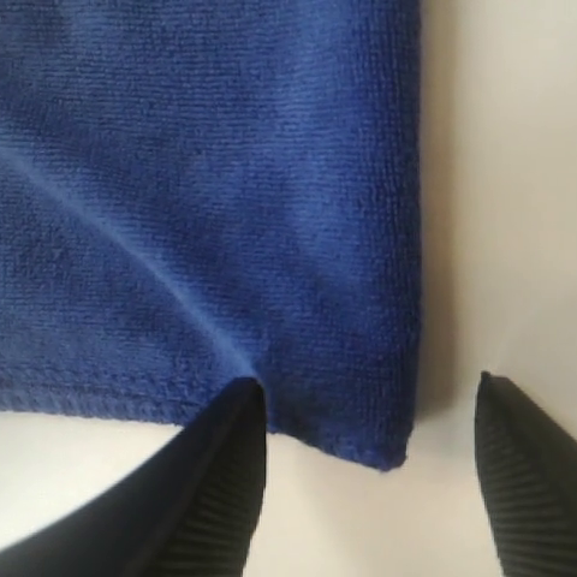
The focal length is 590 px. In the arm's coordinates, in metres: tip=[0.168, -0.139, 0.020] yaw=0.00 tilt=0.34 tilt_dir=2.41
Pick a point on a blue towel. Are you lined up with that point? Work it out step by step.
Blue towel: pixel (200, 215)
Going straight down, the gripper lands at: (370, 419)
Offset right in the picture: about -0.037 m
Offset up in the picture: about 0.040 m
Picture right, in the arm's axes = (cos(yaw), sin(yaw)) = (cos(0.00), sin(0.00)) = (1.000, 0.000)
Picture up, in the arm's axes = (-sin(yaw), cos(yaw)) = (0.000, 1.000)
Move = offset right * picture right + offset up * picture up = -0.037 * (1.000, 0.000) + 0.040 * (0.000, 1.000) = (-0.037, 0.040) m
Goal = tip + move = (0.168, -0.139) + (-0.037, 0.040) = (0.131, -0.099) m
Distance to move = sqrt((-0.037)^2 + 0.040^2) = 0.054 m
Lined up (within 0.02 m)? 0.054 >= 0.02, so no
